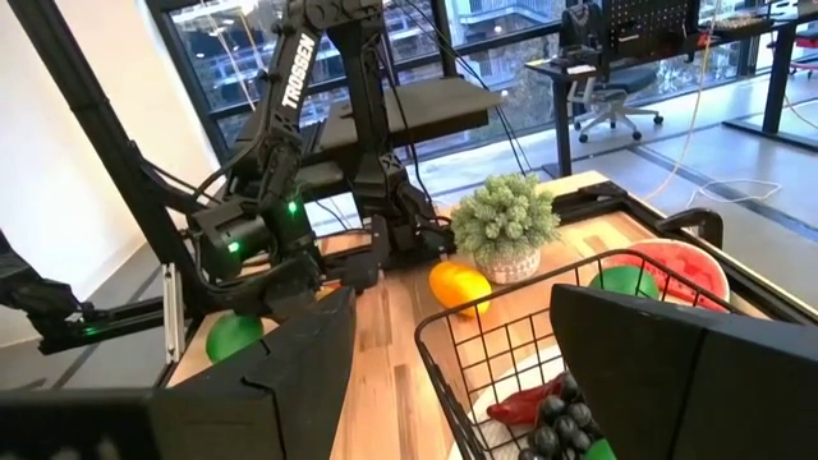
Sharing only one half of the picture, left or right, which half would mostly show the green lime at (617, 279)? right
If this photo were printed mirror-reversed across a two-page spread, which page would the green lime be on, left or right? left
